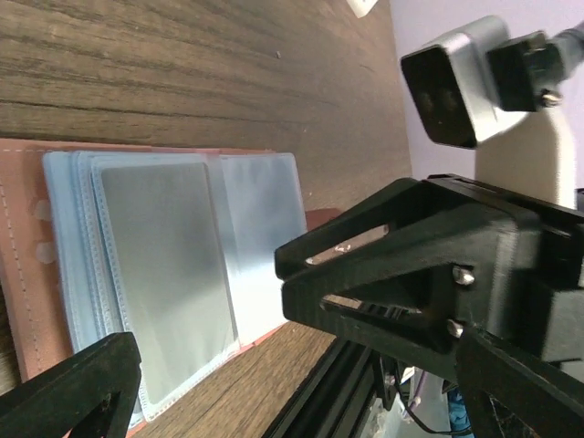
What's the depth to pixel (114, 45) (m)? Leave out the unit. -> 0.139
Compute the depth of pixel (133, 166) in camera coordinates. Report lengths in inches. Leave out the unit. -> 5.0
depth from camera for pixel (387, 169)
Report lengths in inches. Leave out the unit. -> 19.3
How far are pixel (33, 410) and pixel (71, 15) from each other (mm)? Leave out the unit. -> 129
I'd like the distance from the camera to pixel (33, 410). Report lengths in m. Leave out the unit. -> 0.059
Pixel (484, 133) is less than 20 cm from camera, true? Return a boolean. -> true
